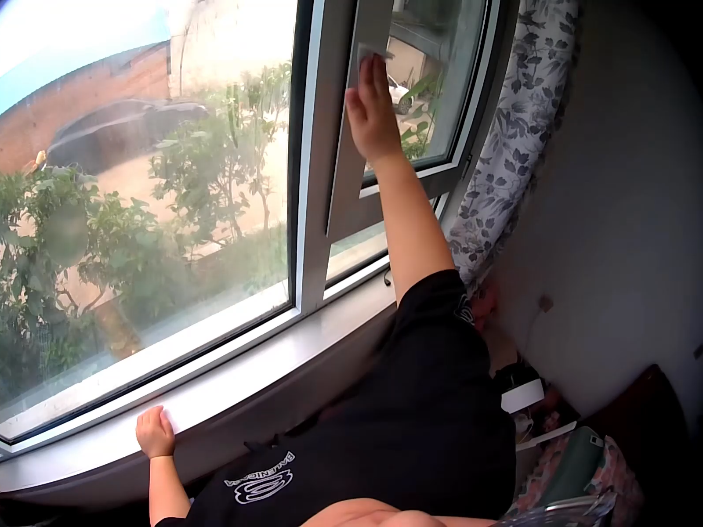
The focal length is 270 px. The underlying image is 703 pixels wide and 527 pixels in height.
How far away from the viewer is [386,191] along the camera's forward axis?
1.190 ft

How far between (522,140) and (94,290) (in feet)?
7.508

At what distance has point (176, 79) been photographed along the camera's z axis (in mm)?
4278

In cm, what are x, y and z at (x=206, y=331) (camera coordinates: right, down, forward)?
(-36.0, 17.4, 59.2)

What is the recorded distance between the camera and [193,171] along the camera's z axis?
1.381 metres

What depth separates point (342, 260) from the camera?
87.7 centimetres

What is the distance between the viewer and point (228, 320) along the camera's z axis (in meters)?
0.640

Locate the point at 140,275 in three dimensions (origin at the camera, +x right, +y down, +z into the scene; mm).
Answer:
(-1042, 61, 1035)

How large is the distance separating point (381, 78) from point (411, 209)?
0.205 meters

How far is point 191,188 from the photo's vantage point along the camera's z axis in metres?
1.368

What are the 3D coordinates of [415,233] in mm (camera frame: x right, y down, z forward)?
(85, -40, 350)

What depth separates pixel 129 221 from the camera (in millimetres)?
1123

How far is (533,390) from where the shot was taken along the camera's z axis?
0.701 m

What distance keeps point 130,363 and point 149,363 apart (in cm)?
7.6

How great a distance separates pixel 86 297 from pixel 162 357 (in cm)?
157.3

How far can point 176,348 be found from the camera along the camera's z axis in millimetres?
529

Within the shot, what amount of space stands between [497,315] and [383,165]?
1.372 metres
